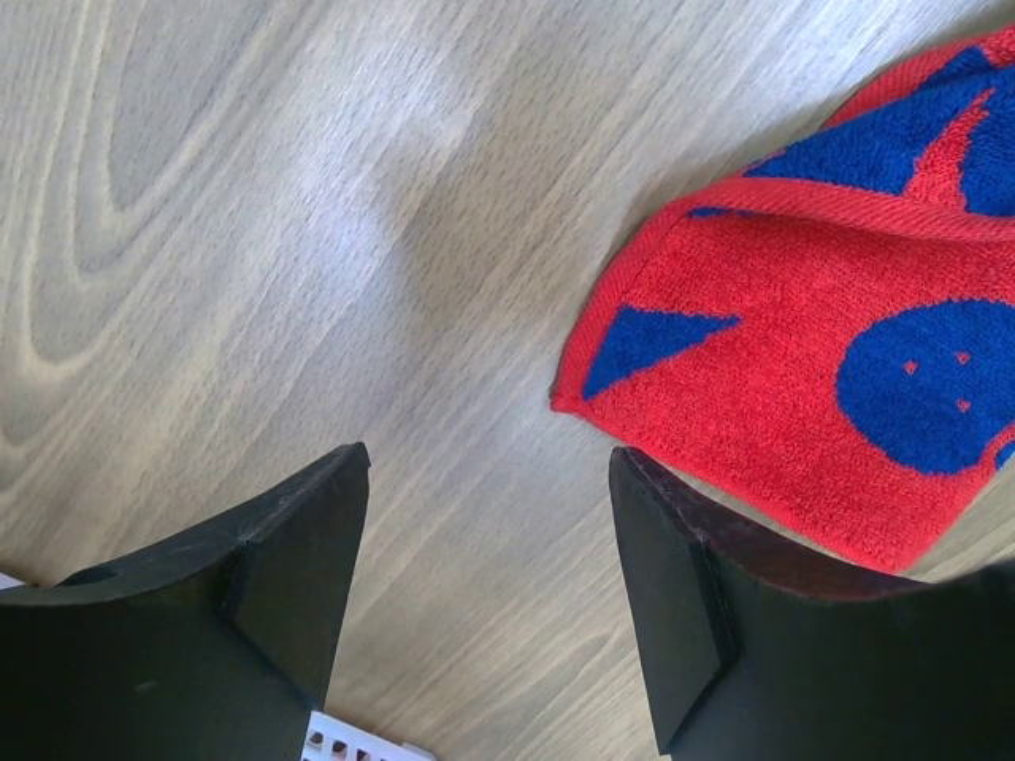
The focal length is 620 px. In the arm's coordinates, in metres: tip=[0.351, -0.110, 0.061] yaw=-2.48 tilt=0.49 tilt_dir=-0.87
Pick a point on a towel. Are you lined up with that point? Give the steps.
Towel: pixel (798, 336)
Going straight down, the gripper lands at: (496, 385)
Offset right in the picture ~ 0.087 m
Offset up in the picture ~ 0.017 m
Picture right, in the arm's axes = (cos(yaw), sin(yaw)) = (cos(-2.48), sin(-2.48)) = (-0.789, -0.614)
Picture up, in the arm's axes = (-sin(yaw), cos(yaw)) = (0.614, -0.789)
Move = offset right * picture right + offset up * picture up = 0.087 * (-0.789, -0.614) + 0.017 * (0.614, -0.789) = (-0.058, -0.067) m
New position = tip + move = (0.351, -0.110) + (-0.058, -0.067) = (0.293, -0.177) m
Length of the move = sqrt((-0.058)**2 + (-0.067)**2) = 0.089 m
Lined up (within 0.02 m)? 0.089 >= 0.02, so no
